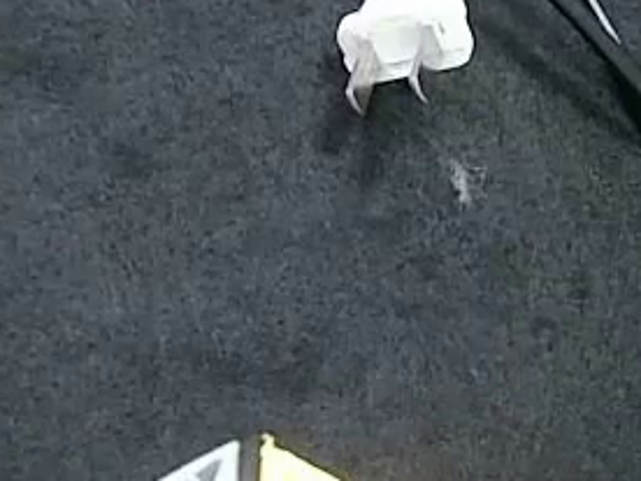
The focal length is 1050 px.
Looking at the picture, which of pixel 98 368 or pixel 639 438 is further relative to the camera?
pixel 639 438

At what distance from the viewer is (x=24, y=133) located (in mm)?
176

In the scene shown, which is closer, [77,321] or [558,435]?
[77,321]

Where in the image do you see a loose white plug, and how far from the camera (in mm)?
(405, 33), 194 mm

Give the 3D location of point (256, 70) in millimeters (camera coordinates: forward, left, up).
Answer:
(197, 12, 31)

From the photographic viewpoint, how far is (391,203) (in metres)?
0.197

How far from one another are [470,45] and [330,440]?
3.04 inches

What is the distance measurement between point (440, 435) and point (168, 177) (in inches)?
2.57

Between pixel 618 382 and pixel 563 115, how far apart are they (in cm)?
5.7

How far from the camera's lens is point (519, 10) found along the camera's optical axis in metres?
0.227

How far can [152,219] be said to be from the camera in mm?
179

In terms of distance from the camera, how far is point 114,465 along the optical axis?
161 mm

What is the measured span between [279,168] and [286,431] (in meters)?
0.048

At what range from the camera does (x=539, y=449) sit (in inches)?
7.46

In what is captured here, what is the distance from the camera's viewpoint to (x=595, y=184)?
0.712 ft

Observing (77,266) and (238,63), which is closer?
(77,266)

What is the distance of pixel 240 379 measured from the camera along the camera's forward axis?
0.570 ft

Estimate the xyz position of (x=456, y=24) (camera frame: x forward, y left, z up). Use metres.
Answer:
(0.196, -0.025, 0.039)
